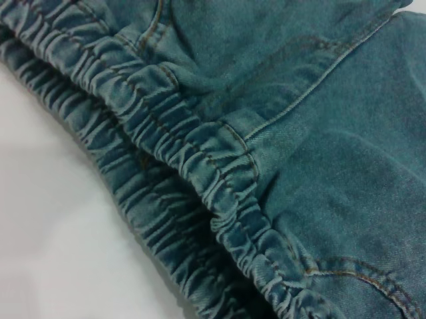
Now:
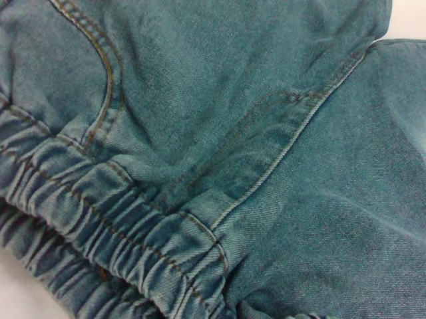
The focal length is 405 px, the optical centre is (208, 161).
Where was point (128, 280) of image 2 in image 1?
[169, 162]
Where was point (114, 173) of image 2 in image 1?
[163, 74]
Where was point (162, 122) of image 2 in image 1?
[205, 42]
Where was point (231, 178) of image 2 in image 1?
[263, 102]
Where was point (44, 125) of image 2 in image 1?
[105, 25]
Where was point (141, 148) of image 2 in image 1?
[186, 60]
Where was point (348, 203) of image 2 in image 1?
[368, 143]
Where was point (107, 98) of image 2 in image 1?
[157, 14]
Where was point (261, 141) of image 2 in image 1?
[291, 76]
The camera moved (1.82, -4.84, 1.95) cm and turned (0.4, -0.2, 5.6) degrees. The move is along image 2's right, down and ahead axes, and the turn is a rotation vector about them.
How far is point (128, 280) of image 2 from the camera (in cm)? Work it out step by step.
In image 1: (169, 162)
Lens distortion: small
With the camera's turn undone = (169, 162) rotated by (-0.4, 0.2, -5.6) degrees = (171, 169)
Parallax in y = 169 - 280 = -111 px
Pixels from centre = 169 - 161 = 8 px
Depth = (focal length * move down - pixels from centre * move ahead) / parallax = (405 * (-4.84) - 8 * 1.95) / (-111) = (-1960.2 - 15.6) / (-111) = -1975.8 / (-111) = 17.8 cm
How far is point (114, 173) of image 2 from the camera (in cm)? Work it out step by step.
In image 1: (163, 74)
Lens distortion: small
With the camera's turn undone = (163, 74) rotated by (-0.4, 0.2, -5.6) degrees = (156, 82)
Parallax in y = 82 - 173 = -91 px
Pixels from centre = 82 - 161 = -79 px
Depth = (focal length * move down - pixels from centre * move ahead) / parallax = (405 * (-4.84) - (-79) * 1.95) / (-91) = (-1960.2 - (-154.05)) / (-91) = -1806.15 / (-91) = 19.8 cm
